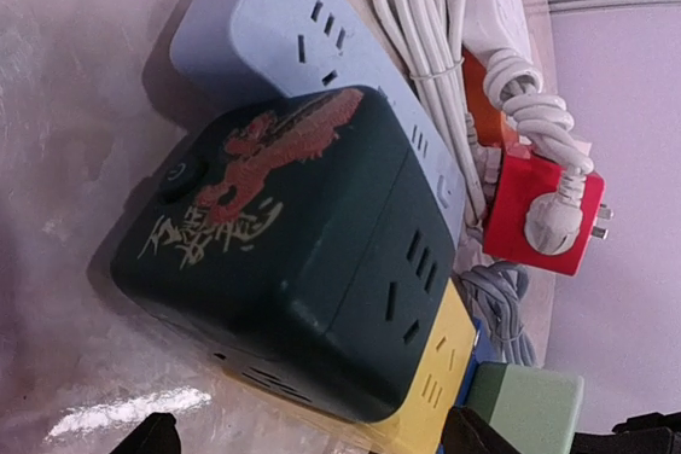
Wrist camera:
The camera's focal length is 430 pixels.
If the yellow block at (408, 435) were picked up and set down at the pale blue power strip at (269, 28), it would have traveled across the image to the left.
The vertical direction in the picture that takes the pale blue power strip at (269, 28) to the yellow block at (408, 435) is down.
